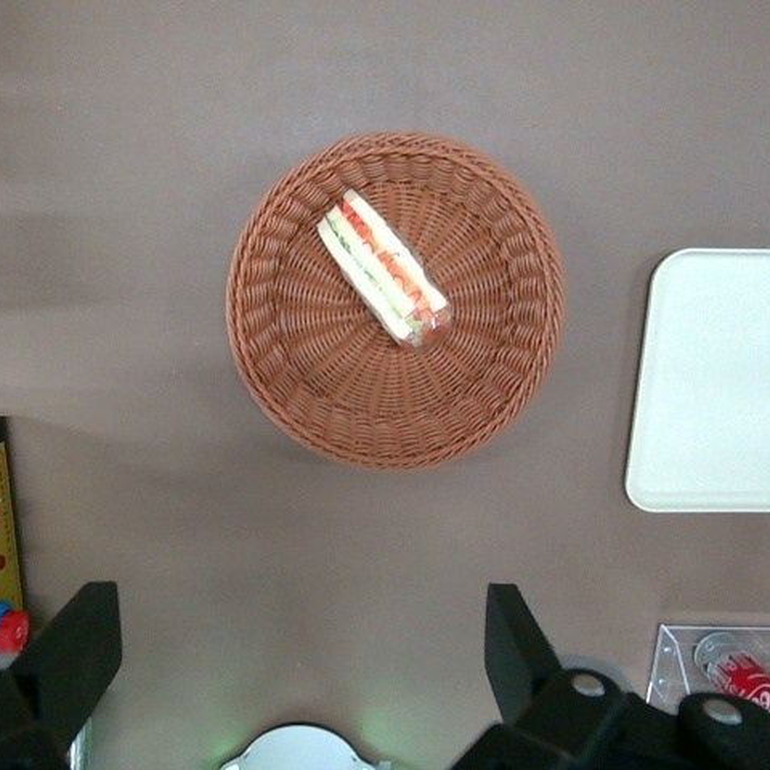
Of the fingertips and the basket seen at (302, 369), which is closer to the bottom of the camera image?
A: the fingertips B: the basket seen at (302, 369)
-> A
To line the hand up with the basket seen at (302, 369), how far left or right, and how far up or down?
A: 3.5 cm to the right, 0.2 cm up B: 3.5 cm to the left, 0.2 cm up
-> B
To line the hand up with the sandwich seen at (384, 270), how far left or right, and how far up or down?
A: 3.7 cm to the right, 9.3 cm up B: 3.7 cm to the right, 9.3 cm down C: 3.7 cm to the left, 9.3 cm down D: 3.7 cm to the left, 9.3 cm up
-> A
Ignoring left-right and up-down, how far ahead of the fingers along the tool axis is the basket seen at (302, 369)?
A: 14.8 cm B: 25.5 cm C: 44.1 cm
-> C
